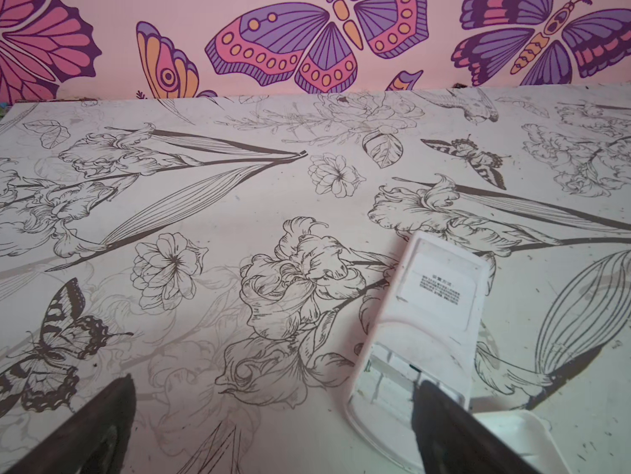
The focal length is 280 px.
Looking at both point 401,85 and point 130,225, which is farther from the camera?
point 401,85

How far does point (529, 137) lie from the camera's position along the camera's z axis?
1.279ft

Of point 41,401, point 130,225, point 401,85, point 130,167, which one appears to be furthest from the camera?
point 401,85

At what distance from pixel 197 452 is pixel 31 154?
30.7cm

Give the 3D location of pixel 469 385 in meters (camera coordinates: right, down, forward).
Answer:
(0.079, 0.073, 0.166)

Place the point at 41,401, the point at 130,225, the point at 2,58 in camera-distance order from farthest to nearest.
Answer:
the point at 2,58 → the point at 130,225 → the point at 41,401

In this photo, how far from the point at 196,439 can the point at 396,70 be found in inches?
19.32

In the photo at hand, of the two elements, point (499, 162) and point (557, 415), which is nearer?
point (557, 415)

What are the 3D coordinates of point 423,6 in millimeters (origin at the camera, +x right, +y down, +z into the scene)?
(140, -286, 405)

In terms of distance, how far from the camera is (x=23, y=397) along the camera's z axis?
0.431 feet

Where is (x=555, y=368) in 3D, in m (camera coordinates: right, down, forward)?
(0.145, 0.075, 0.203)

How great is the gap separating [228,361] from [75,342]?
95 mm

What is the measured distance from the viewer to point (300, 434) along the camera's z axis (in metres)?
0.15

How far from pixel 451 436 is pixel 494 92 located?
1.678ft

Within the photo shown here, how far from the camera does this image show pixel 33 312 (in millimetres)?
158

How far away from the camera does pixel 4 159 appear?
0.768 feet

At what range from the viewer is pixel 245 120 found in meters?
0.33

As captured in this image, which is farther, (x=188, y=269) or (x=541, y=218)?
(x=541, y=218)

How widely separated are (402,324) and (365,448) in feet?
0.21

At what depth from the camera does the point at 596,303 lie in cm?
24.2

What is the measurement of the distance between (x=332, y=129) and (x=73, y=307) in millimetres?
301

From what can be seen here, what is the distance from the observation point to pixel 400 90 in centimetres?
43.7

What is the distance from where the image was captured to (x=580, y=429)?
0.18m
